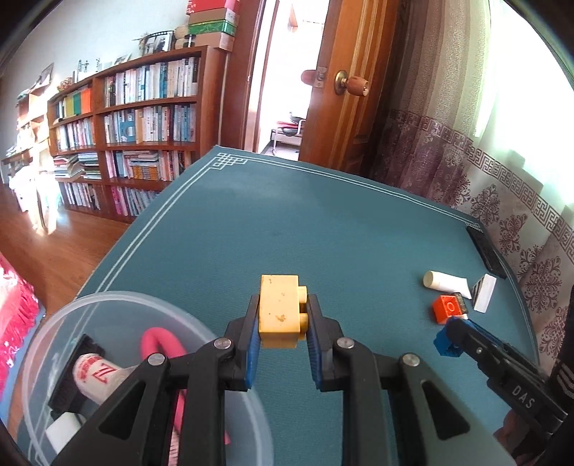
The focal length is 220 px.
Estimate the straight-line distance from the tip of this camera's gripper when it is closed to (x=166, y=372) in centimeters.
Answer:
8.3

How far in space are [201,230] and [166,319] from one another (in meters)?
0.14

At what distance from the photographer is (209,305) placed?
0.20m

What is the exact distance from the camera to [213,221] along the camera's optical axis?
0.28 metres

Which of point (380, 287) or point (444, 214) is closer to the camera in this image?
point (380, 287)

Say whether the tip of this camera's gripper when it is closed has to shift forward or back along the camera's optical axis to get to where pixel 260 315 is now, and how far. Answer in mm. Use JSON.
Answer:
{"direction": "back", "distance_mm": 35}

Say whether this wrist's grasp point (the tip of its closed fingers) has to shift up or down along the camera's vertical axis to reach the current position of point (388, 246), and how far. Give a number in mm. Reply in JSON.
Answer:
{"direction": "up", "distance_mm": 33}

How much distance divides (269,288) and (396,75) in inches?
40.94

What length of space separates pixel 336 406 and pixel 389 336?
0.09 m

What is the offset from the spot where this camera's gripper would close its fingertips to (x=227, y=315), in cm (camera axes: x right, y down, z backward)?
(-5.1, 3.0, -5.9)

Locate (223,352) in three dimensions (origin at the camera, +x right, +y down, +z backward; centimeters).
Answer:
(-2.1, 3.8, -7.0)

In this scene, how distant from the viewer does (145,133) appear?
924 mm

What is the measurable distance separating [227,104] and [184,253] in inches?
41.94

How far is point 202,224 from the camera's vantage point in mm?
277

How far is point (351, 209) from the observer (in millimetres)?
359

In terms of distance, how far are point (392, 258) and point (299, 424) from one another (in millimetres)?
242

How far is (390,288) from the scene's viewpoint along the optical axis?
0.24m

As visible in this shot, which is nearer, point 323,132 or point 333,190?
point 333,190

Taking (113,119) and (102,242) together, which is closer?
(113,119)

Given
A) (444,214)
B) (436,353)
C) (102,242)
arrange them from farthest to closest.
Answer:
1. (102,242)
2. (444,214)
3. (436,353)

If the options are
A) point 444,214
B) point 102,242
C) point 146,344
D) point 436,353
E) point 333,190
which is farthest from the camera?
point 102,242

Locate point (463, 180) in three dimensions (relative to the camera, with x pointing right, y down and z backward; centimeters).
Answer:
(48.8, -17.6, -42.5)

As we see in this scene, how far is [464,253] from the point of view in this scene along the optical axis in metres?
0.33

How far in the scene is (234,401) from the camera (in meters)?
0.11

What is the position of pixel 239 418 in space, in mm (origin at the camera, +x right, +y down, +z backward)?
(-28, 111, -107)

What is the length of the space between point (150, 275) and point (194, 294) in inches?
2.34

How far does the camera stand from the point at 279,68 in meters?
2.12
